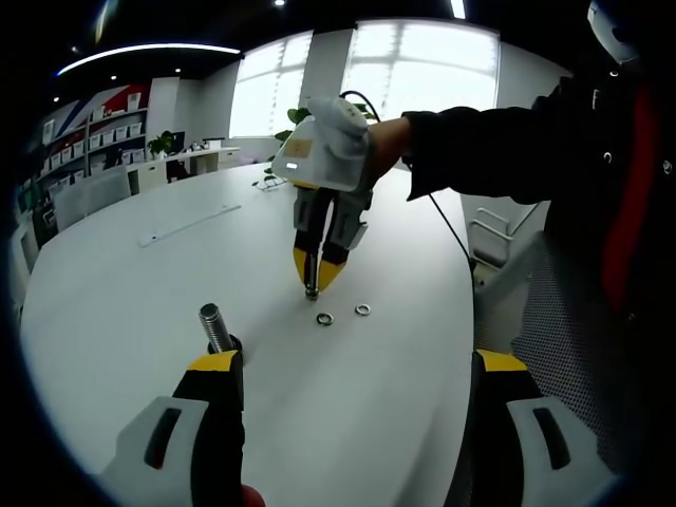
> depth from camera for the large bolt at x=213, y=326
14.8 centimetres.
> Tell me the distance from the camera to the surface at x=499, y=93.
140.1 centimetres.
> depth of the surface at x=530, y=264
24.6 centimetres.
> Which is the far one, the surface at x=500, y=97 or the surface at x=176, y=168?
The surface at x=176, y=168.
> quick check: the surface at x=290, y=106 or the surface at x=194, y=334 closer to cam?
The surface at x=194, y=334.
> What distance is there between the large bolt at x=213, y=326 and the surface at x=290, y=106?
336.3 centimetres.
